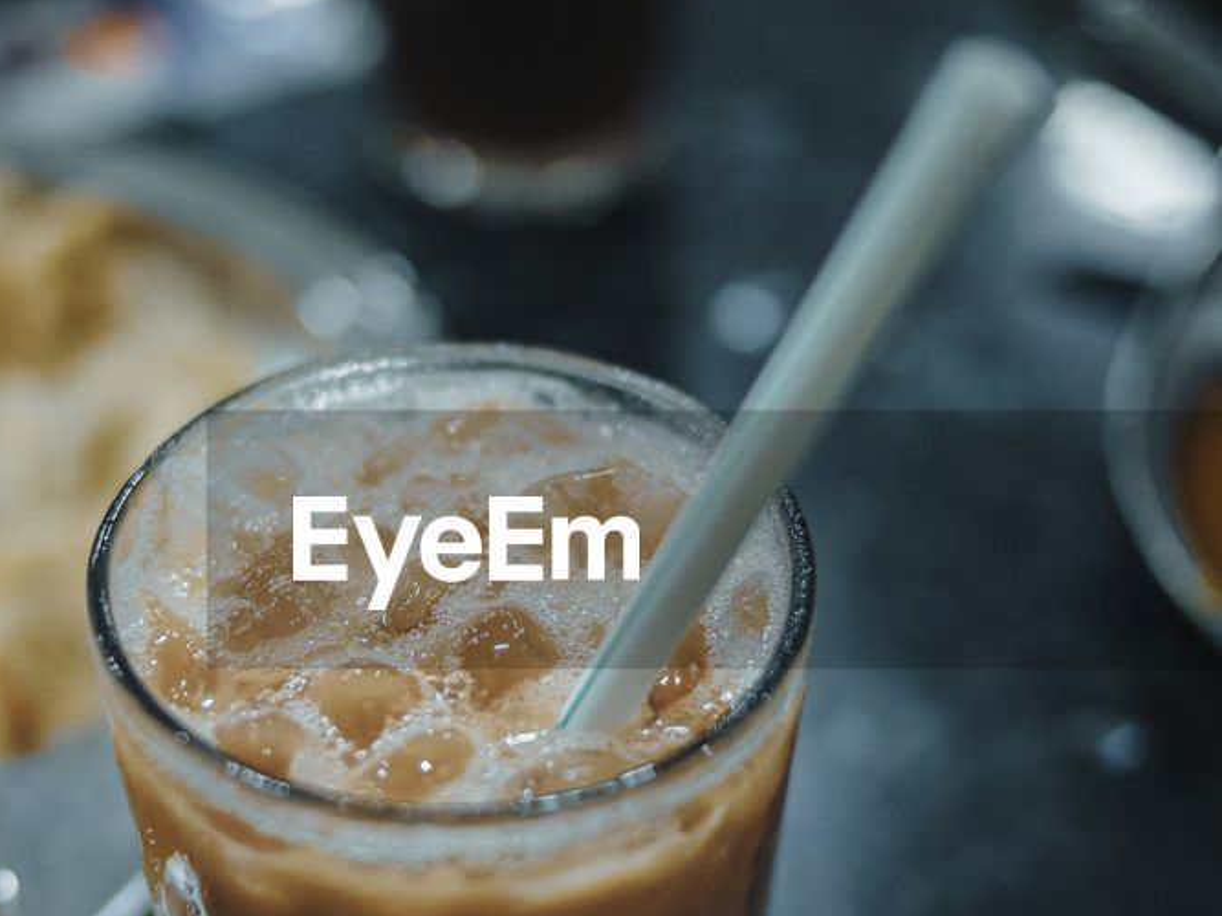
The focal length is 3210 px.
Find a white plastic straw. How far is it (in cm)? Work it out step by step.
Position in the image: (823, 352)
Edge pixels: (585, 728), (1012, 46)
Apparent span = sqrt((1012 - 585)^2 + (728 - 46)^2) = 805 px
Actual span ≈ 8.9 cm
Depth = focal length * actual span / apparent span = 3210 * 8.9 / 805 = 35.5 cm
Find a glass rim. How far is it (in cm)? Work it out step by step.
Position in the image: (453, 808)
Edge pixels: (87, 590), (812, 605)
Apparent span = sqrt((812 - 87)^2 + (605 - 590)^2) = 725 px
Actual span ≈ 8.3 cm
Depth = focal length * actual span / apparent span = 3210 * 8.3 / 725 = 36.7 cm
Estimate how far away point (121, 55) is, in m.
0.72
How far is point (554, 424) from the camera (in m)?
0.41
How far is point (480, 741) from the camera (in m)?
0.37
